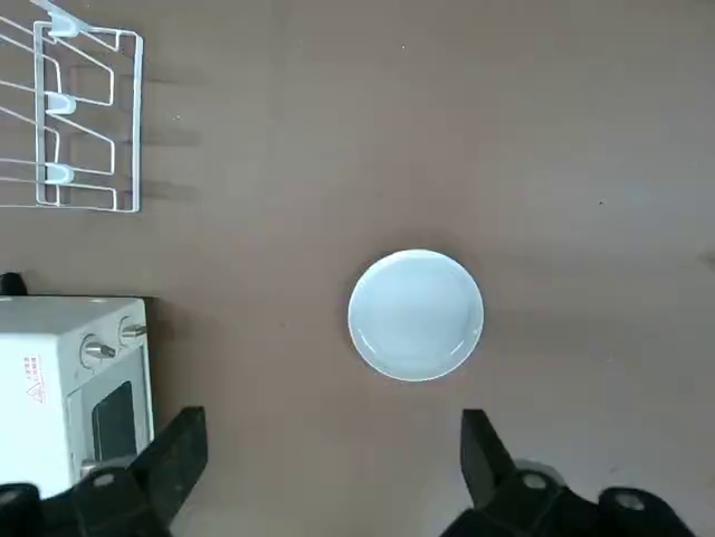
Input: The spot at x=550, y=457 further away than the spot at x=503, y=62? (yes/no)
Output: yes
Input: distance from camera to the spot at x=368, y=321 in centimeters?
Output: The camera is 60.2 cm from the spot at x=368, y=321.
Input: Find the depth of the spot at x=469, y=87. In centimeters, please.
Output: The depth is 56.4 cm.
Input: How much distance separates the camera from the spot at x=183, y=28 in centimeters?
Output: Somewhere near 55.4 cm.
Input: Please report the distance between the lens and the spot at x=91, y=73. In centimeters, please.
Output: Maybe 56.2 cm.
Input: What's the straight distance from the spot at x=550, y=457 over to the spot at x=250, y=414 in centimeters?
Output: The distance is about 45.1 cm.
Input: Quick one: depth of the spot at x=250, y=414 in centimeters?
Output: The camera is 63.6 cm from the spot at x=250, y=414.
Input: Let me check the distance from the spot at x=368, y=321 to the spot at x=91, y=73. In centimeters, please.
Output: roughly 49.2 cm
